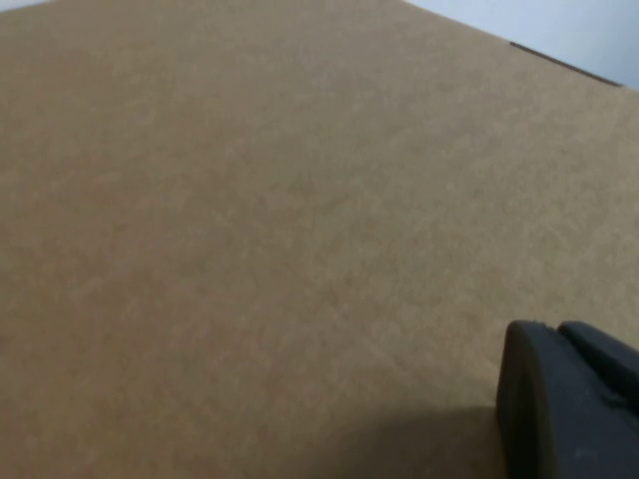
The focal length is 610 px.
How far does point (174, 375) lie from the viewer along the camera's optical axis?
0.121 metres

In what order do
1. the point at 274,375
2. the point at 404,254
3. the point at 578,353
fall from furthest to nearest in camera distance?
the point at 404,254 → the point at 274,375 → the point at 578,353

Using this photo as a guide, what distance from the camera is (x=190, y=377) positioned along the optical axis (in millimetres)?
121

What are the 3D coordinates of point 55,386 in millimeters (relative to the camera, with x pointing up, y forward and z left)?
(-27, 118, 51)

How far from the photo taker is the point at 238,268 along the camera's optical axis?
145 mm

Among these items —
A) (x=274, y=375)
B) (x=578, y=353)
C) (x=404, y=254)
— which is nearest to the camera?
(x=578, y=353)

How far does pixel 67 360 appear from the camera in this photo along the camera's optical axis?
122 millimetres

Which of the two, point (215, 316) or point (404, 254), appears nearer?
point (215, 316)

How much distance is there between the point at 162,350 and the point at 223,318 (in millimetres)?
15

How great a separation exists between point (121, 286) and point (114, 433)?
3.7cm

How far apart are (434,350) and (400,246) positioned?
34 millimetres

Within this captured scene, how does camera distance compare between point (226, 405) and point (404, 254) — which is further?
point (404, 254)

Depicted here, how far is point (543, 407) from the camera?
0.085m

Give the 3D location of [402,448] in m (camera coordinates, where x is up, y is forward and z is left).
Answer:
(-0.038, 0.114, -0.015)

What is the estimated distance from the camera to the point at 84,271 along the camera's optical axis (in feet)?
0.459

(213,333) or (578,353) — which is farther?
(213,333)

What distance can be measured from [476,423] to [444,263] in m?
0.046

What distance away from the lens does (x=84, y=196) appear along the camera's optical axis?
16.1 centimetres

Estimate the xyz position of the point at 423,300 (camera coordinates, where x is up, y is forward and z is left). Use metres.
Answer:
(-0.013, 0.143, -0.024)

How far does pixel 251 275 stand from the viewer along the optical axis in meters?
0.144

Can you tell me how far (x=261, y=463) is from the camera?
0.361ft

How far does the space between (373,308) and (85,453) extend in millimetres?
66

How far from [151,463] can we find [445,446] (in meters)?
0.054
